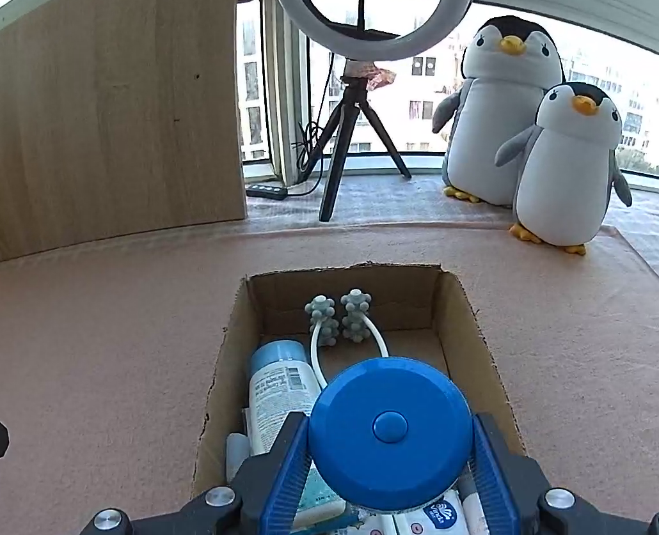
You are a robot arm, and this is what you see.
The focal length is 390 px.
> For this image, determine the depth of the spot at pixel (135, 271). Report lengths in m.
0.450 meters
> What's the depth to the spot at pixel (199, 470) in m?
0.176 meters
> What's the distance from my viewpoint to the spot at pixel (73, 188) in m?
0.502 meters
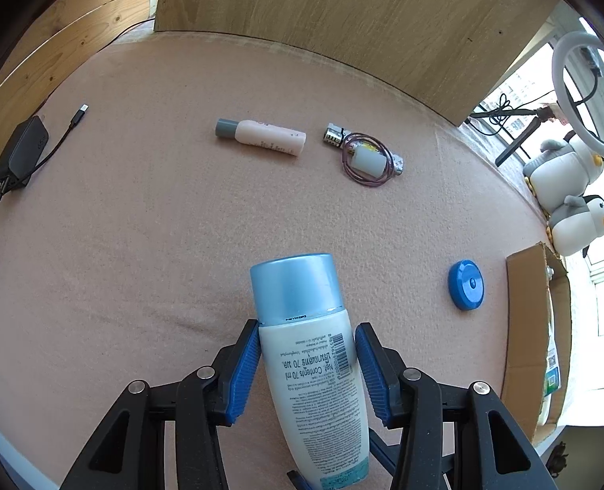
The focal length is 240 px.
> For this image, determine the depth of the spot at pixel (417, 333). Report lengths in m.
0.167 meters
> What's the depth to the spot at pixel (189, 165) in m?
0.162 meters
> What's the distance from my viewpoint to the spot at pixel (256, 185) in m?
0.171 meters
